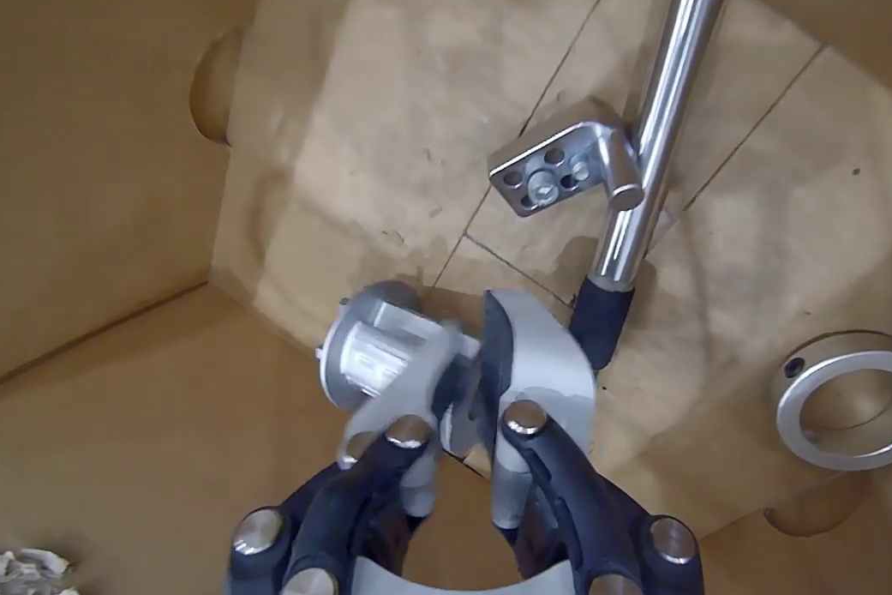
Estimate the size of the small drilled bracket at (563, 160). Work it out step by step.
True size ≈ 4.3 cm
Opposite edges: (498, 190), (624, 132)
Apparent size = √((624 - 498)² + (190 - 132)²) = 139 px
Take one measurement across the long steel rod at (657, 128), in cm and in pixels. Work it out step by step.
True size ≈ 1.2 cm
Opposite edges: (636, 122), (677, 134)
Apparent size = √((677 - 636)² + (134 - 122)²) = 43 px
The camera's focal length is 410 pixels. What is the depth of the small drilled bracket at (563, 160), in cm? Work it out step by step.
Distance from the camera = focal length · true size / apparent size = 410 · 4.3 / 139 = 12.7 cm
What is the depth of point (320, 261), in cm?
19.9
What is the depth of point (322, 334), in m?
0.222
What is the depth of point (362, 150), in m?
0.166
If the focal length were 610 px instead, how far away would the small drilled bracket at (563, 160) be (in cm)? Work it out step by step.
Distance from the camera = focal length · true size / apparent size = 610 · 4.3 / 139 = 18.9 cm
